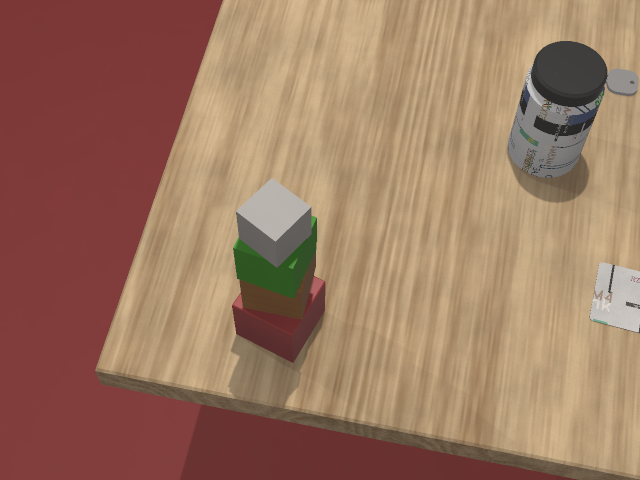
**Question:** How wide do my fingers need to spread to hold the cube seen at x=274, y=222?
A: 0.044 metres B: 0.093 metres C: 0.197 metres
**Answer:** A

**Question:** Do you know how wide the jar seen at x=557, y=108 is?
A: 0.041 metres B: 0.028 metres C: 0.020 metres D: 0.058 metres
**Answer:** D

**Question:** how long the jar seen at x=557, y=108 is?
A: 0.056 metres B: 0.013 metres C: 0.027 metres D: 0.117 metres
**Answer:** D

**Question:** Depth to the cube seen at x=274, y=222, please.
A: 0.389 metres B: 0.622 metres C: 0.243 metres
**Answer:** B

